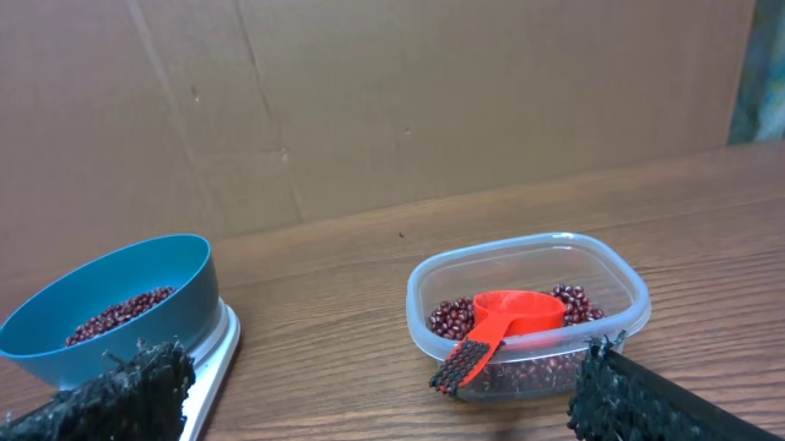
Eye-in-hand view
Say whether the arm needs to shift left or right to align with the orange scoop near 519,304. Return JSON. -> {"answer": "right"}
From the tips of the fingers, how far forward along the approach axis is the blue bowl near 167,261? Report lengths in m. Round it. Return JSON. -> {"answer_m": 0.29}
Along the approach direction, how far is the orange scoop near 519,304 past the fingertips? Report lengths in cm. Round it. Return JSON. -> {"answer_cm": 18}
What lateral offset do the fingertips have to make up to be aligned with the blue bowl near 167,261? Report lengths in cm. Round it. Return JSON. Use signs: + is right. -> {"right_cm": -24}
